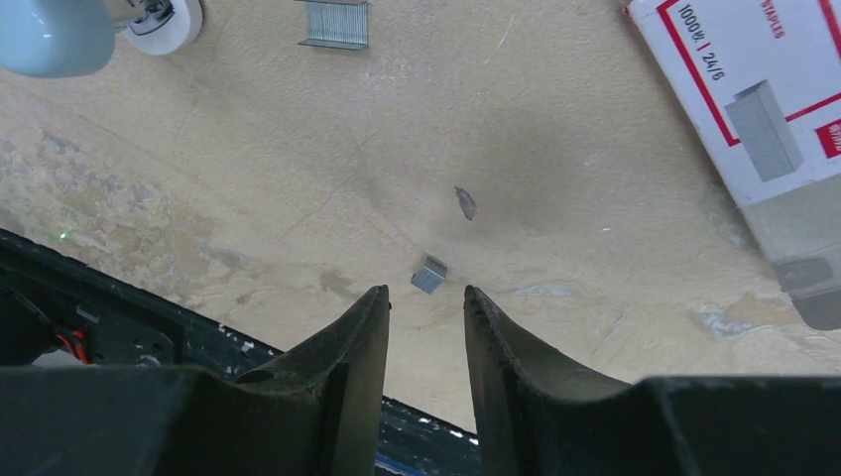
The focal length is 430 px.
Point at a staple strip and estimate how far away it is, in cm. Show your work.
Position in the image: (335, 24)
Edge pixels: (306, 25), (367, 25)
Size in pixels = 367 - 306 = 61 px
Real size ~ 2.0 cm
Depth = focal length * real size / size in pixels = 430 * 2.0 / 61 = 14.1 cm
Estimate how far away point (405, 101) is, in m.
0.142
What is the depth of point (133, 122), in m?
0.172
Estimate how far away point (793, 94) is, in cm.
10.2
